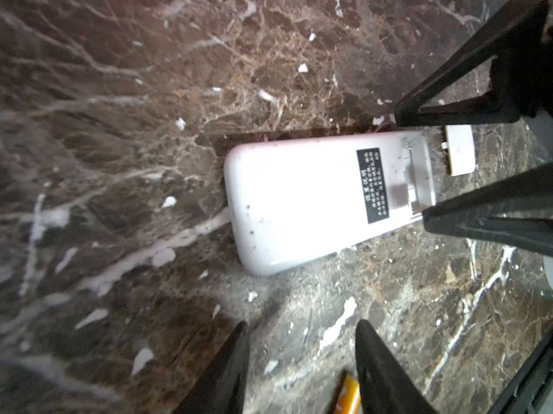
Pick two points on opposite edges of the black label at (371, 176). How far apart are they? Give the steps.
Physical span ≈ 3.7 cm
Edge pixels: (367, 148), (379, 220)
Apparent span = sqrt((379 - 367)^2 + (220 - 148)^2) = 73 px
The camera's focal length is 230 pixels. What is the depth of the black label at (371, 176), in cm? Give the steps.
Depth = focal length * physical span / apparent span = 230 * 3.7 / 73 = 11.7 cm
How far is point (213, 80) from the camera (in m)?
0.106
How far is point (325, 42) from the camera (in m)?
0.138
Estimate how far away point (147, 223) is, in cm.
9.1
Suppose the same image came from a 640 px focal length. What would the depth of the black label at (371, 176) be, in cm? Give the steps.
Depth = focal length * physical span / apparent span = 640 * 3.7 / 73 = 32.4 cm
